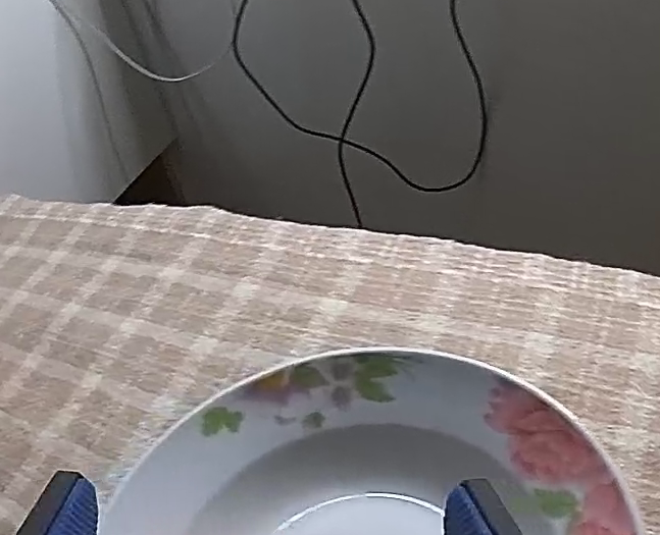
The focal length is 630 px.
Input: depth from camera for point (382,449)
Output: 21.5 centimeters
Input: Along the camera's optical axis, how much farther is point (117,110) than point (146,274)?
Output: 30.7 centimeters
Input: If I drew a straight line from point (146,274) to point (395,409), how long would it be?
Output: 18.4 centimeters
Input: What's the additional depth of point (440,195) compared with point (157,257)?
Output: 28.0 centimeters
